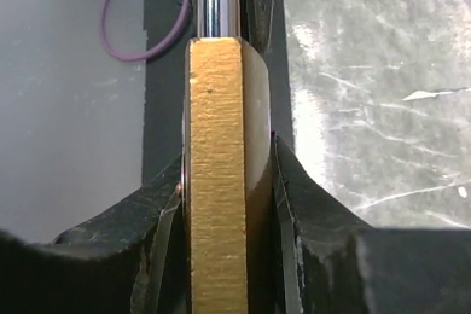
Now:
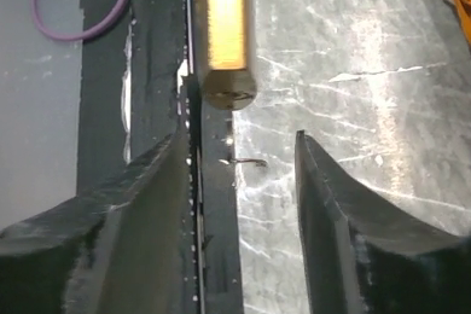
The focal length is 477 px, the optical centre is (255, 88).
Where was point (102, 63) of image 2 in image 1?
[164, 85]
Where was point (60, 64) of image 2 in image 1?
[126, 87]
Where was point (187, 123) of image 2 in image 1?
hidden
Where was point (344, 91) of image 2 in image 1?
[420, 111]
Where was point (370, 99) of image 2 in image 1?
[450, 120]
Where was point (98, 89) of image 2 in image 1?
[160, 113]
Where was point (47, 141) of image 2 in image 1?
[114, 166]
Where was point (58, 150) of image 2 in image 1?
[123, 175]
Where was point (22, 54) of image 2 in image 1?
[91, 78]
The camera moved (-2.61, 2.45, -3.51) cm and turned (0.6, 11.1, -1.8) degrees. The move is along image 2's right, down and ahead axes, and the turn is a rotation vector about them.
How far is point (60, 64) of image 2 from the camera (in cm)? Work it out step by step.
Match in image 1: (126, 87)
Lens distortion: small
Corrected for the turn = (126, 87) rotated by (-0.6, -11.1, 1.8) degrees = (20, 86)
Disparity in x = 20 − 60 = -40 px
Pixels from centre = 20 − 255 = -235 px
Depth = (focal length × move right − pixels from centre × move ahead) ÷ disparity = (477 × (-2.61) − (-235) × (-3.51)) ÷ (-40) = (-1244.97 − 824.85) ÷ (-40) = -2069.82 ÷ (-40) = 51.7 cm
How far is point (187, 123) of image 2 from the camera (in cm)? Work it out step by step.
Match in image 1: hidden, so can't triangulate
Depth ≈ 47.1 cm
